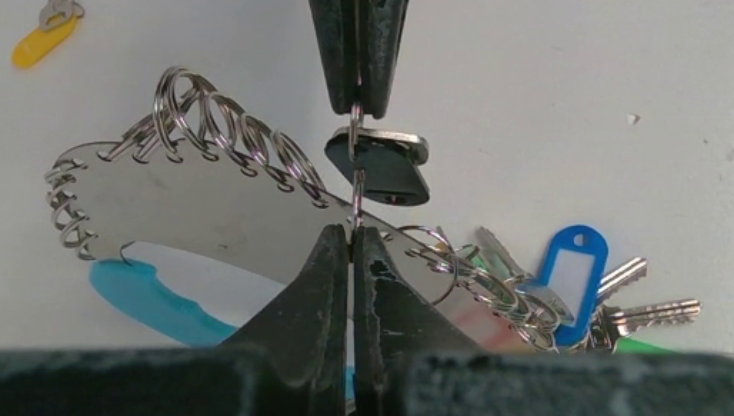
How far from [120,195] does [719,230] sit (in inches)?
8.37

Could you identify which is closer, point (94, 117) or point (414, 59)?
point (414, 59)

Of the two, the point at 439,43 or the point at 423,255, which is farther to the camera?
the point at 439,43

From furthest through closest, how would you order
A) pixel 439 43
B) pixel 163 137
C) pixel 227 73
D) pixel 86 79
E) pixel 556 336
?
pixel 86 79
pixel 227 73
pixel 439 43
pixel 556 336
pixel 163 137

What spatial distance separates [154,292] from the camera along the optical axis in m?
0.207

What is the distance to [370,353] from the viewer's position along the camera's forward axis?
7.7 centimetres

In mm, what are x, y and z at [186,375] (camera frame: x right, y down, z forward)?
(-10, 9, 34)

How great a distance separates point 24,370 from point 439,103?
259 millimetres

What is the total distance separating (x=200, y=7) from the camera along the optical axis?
337 millimetres

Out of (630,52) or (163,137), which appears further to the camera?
(630,52)

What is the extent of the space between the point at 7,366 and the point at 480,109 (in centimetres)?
25.6

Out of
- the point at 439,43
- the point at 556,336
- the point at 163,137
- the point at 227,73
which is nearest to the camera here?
the point at 163,137

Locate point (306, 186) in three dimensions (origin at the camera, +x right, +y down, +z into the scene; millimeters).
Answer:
(-15, -5, 147)

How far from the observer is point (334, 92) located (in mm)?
131

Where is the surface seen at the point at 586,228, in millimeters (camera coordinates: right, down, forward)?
(88, 8, 248)

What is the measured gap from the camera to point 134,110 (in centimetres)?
33.0

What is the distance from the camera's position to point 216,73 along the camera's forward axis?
0.322 metres

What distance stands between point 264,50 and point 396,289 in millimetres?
241

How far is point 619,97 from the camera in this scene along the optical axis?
0.259 metres

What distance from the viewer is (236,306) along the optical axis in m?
0.284

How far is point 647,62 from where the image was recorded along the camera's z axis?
10.22 inches

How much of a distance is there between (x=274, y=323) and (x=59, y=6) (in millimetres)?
352

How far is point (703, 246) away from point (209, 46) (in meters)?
0.254
